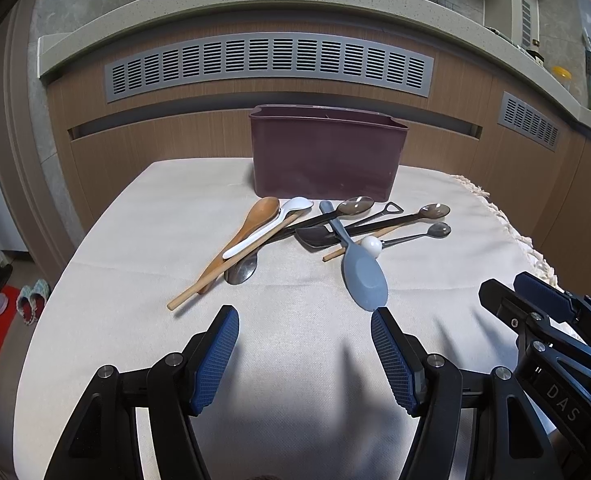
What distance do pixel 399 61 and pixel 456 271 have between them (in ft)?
1.121

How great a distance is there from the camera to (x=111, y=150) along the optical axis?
37.9 centimetres

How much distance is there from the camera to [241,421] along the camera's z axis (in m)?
0.117

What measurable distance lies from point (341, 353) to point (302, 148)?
214 millimetres

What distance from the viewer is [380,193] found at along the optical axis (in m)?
0.307

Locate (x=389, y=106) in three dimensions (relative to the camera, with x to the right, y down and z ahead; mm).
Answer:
(161, -233, 369)

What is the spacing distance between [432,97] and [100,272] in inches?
21.54

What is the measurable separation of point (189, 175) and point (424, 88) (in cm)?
42.1

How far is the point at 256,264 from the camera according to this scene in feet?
0.716

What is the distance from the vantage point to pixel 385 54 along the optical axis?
30.5 cm

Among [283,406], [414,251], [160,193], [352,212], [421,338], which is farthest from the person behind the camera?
[160,193]

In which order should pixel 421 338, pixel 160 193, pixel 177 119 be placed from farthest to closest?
pixel 177 119 → pixel 160 193 → pixel 421 338

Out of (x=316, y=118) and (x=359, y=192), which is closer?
(x=316, y=118)

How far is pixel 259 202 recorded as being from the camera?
28.2cm

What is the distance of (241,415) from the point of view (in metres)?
0.120

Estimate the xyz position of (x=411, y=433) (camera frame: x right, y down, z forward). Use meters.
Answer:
(0.070, 0.119, 0.107)

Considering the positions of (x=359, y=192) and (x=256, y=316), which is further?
(x=359, y=192)

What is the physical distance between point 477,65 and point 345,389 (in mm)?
549

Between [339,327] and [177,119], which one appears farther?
[177,119]

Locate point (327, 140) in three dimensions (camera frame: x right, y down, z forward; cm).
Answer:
(3.5, -11.1, 26.2)

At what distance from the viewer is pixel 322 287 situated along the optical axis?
0.201 metres

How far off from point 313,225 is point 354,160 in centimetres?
9.4

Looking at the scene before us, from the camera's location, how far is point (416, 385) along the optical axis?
0.204 ft
